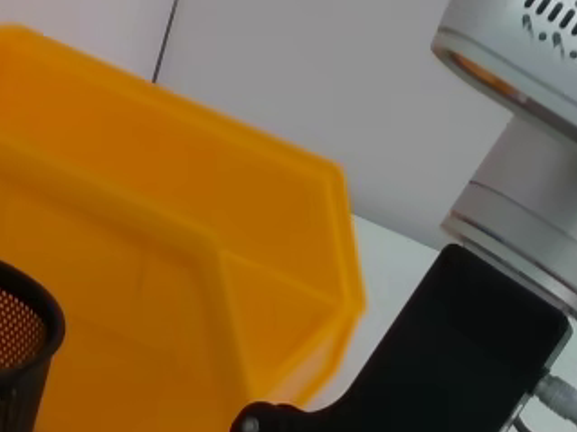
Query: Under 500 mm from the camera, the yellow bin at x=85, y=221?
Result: yes
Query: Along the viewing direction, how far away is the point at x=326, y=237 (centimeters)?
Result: The depth is 51.7 cm.
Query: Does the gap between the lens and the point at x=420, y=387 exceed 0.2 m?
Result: yes
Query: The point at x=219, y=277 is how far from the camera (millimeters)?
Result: Depth: 397 mm.
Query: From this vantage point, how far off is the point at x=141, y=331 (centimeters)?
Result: It's roughly 42.0 cm from the lens.
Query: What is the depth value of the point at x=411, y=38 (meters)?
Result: Looks like 0.823 m.
